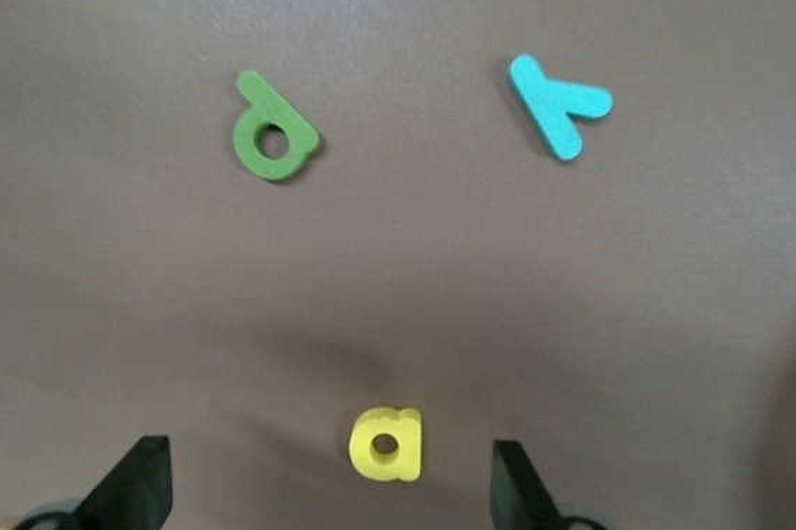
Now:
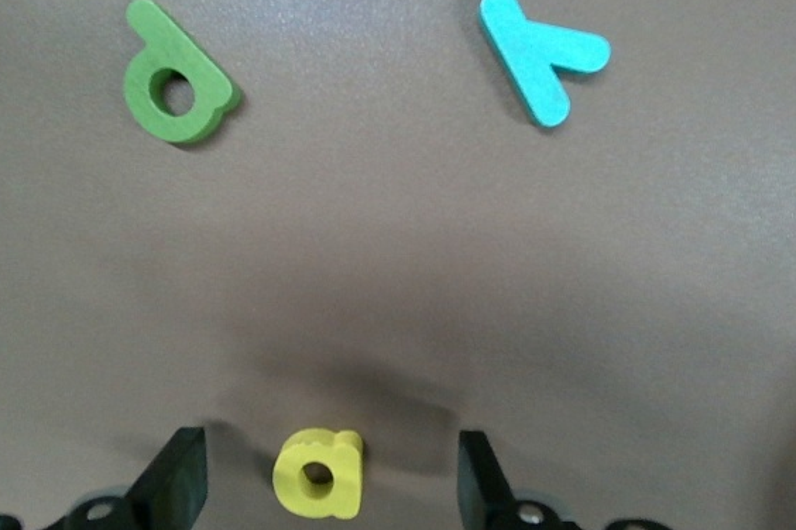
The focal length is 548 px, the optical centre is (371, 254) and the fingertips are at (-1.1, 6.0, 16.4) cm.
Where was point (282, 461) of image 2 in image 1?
[357, 434]
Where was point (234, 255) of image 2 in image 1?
[316, 268]
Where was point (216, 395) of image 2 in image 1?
[302, 382]
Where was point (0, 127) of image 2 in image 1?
[131, 171]
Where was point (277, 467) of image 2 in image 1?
[352, 438]
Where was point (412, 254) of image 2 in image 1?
[458, 264]
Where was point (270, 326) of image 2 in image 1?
[345, 325]
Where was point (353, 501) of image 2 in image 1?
[415, 465]
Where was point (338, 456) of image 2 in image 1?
[403, 428]
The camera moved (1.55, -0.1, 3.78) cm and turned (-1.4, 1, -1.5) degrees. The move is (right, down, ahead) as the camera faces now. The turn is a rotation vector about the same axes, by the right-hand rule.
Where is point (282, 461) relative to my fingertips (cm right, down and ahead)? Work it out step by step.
In image 1: (357, 434)
Lens distortion: small
Corrected for the turn = (357, 434) rotated by (1.4, -1, 1.5) degrees = (343, 419)
Shift in x = 343 - 282 = 61 px
Pixels from centre = 343 - 371 = -28 px
Depth = (focal length × move right - pixels from centre × move ahead) / shift = (548 × 1.55 - (-28) × 3.78) / 61 = (849.4 - (-105.84)) / 61 = 955.24 / 61 = 15.7 cm
Right of the camera = (x - centre x) × depth / focal length = (282 - 371) × 15.7 / 548 = -2.5 cm
Down from the camera = (y - centre y) × depth / focal length = (461 - 254) × 15.7 / 548 = 5.9 cm
From the fingertips = (right, down, depth) - fingertips = (-2.5, 5.9, 15.7) - (-1.1, 6.0, 16.4) = (-1.4, -0.1, -0.7) cm
Between the fingers? yes
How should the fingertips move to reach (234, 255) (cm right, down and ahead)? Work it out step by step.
In image 1: (316, 268)
Lens distortion: small
Corrected for the turn = (316, 268) rotated by (1.4, -1, 1.5) degrees = (306, 253)
Shift in x = 306 - 234 = 72 px
Pixels from centre = 306 - 371 = -65 px
Depth = (focal length × move right - pixels from centre × move ahead) / shift = (548 × 1.55 - (-65) × 3.78) / 72 = (849.4 - (-245.7)) / 72 = 1095.1 / 72 = 15.2 cm
Right of the camera = (x - centre x) × depth / focal length = (234 - 371) × 15.2 / 548 = -3.8 cm
Down from the camera = (y - centre y) × depth / focal length = (255 - 254) × 15.2 / 548 = 0.0 cm
From the fingertips = (right, down, depth) - fingertips = (-3.8, 0.0, 15.2) - (-1.1, 6.0, 16.4) = (-2.7, -6.0, -1.2) cm
Between the fingers? no
